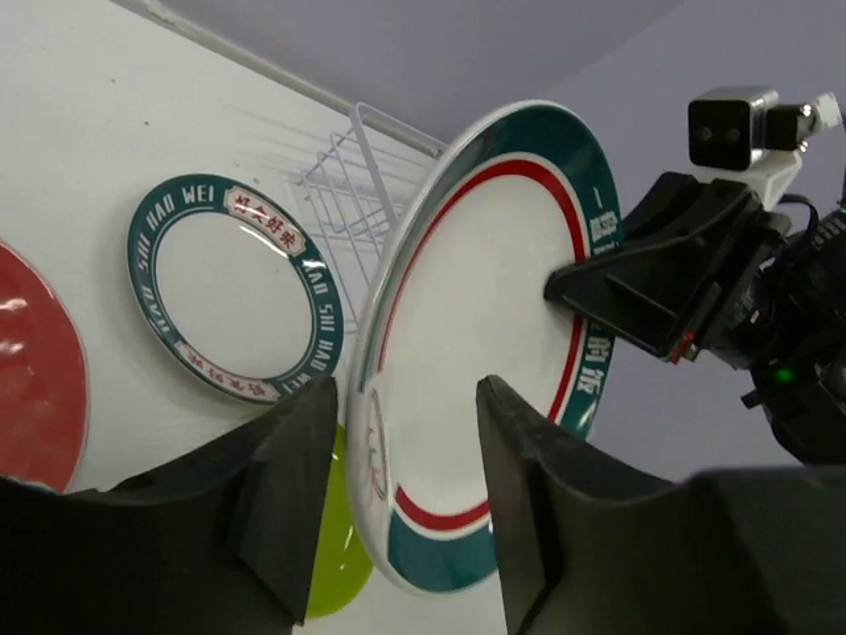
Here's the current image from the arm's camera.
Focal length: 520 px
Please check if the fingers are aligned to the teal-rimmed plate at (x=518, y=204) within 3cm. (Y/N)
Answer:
N.
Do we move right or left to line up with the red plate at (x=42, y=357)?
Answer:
left
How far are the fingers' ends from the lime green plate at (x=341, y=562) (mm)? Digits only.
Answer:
307
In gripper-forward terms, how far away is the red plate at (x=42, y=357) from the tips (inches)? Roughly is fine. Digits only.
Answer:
3
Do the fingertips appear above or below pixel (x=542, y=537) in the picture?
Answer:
Above.
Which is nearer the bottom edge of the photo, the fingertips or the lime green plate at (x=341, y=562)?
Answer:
The lime green plate at (x=341, y=562).
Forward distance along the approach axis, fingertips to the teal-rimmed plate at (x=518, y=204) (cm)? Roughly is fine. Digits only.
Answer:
10
